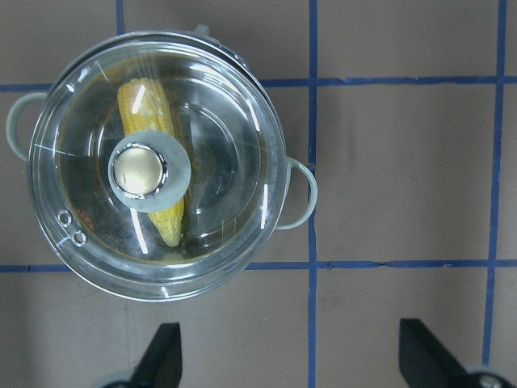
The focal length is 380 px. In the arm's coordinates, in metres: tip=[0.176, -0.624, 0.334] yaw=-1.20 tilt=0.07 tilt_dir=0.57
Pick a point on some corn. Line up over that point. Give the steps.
Corn: pixel (151, 113)
Where the gripper would land: (274, 227)
Gap right in the image ≈ -0.126 m
Gap up in the image ≈ 0.135 m
Image right, in the arm's axes = (cos(yaw), sin(yaw)) = (cos(-1.20), sin(-1.20)) = (0.362, -0.932)
Image up, in the arm's axes = (-sin(yaw), cos(yaw)) = (0.932, 0.362)
Move = gap right × image right + gap up × image up = -0.126 × (0.362, -0.932) + 0.135 × (0.932, 0.362) = (0.080, 0.166) m
New position = tip + move = (0.176, -0.624) + (0.080, 0.166) = (0.256, -0.458) m
Length of the move = √(0.080² + 0.166²) = 0.184 m
Lined up to begin with (within 0.02 m)? 0.184 ≥ 0.02, so no
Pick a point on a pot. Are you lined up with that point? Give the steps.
Pot: pixel (160, 166)
Where the gripper would land: (274, 227)
Gap right in the image ≈ -0.088 m
Gap up in the image ≈ 0.076 m
Image right, in the arm's axes = (cos(yaw), sin(yaw)) = (cos(-1.20), sin(-1.20)) = (0.362, -0.932)
Image up, in the arm's axes = (-sin(yaw), cos(yaw)) = (0.932, 0.362)
Move = gap right × image right + gap up × image up = -0.088 × (0.362, -0.932) + 0.076 × (0.932, 0.362) = (0.039, 0.110) m
New position = tip + move = (0.176, -0.624) + (0.039, 0.110) = (0.215, -0.514) m
Length of the move = √(0.039² + 0.110²) = 0.117 m
Lined up (within 0.02 m)? 0.117 ≥ 0.02, so no
